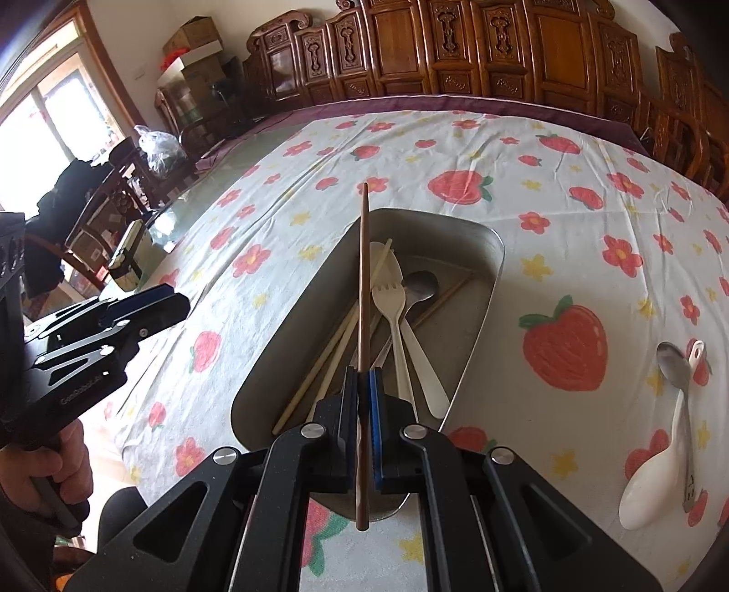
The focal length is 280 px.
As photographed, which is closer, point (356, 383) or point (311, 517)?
point (356, 383)

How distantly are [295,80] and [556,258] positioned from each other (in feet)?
5.35

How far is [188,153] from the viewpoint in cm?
121.0

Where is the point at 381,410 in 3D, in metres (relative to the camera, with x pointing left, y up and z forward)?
(-0.006, -0.035, 0.091)

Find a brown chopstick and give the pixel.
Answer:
(362, 273)

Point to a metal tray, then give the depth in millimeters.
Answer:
(479,241), 198 millimeters

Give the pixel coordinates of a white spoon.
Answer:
(651, 478)

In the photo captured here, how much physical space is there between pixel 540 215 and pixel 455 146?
196 mm

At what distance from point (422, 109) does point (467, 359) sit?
3.104 ft

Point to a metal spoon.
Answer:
(675, 364)

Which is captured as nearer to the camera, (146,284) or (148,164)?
(146,284)

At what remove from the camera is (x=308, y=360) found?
0.21 meters

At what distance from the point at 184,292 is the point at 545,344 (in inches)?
16.78

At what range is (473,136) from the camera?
0.38 m

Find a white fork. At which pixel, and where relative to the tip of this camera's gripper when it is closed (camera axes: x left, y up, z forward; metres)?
[392, 296], offset (-0.021, 0.045, 0.080)

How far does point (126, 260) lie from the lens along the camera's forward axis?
38.3 centimetres

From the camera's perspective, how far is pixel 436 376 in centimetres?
17.8

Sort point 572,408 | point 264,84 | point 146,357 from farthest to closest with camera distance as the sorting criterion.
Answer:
point 264,84 > point 146,357 > point 572,408

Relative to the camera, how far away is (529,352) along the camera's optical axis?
0.18 m

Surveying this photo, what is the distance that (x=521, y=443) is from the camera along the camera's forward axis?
148mm

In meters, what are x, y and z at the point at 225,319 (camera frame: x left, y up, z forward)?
(0.151, -0.013, 0.283)

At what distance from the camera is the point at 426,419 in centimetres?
17.6
